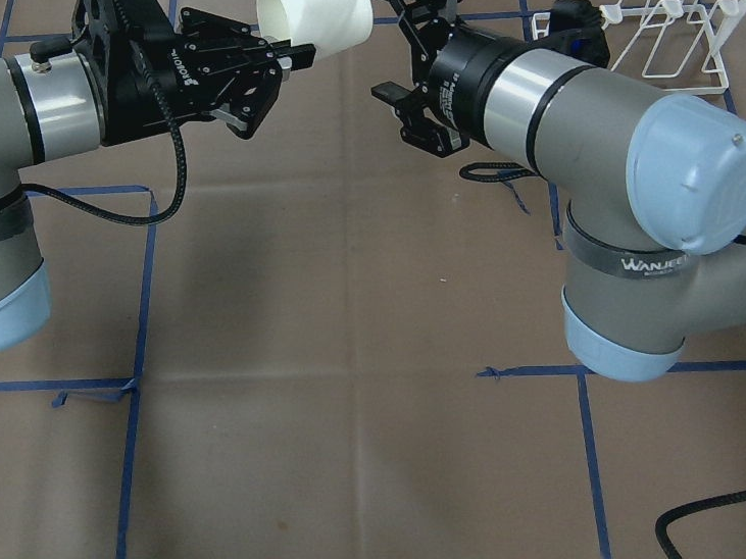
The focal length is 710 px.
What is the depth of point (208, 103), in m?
0.522
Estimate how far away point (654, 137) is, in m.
0.365
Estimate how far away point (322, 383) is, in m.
0.783
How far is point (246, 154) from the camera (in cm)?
90.8
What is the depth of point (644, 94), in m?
0.387
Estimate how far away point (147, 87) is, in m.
0.495
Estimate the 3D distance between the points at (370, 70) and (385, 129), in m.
0.092
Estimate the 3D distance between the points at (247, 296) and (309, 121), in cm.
24.1
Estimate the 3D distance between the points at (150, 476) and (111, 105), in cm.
45.4
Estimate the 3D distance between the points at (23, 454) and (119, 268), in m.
0.224
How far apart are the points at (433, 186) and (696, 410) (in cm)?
37.3
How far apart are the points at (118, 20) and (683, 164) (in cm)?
33.2
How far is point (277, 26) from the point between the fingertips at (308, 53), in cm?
6.6
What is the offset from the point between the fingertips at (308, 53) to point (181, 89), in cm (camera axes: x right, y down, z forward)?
-9.0, 4.1, -7.7
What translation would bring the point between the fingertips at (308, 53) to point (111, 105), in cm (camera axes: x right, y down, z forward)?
-12.9, 5.7, -11.3
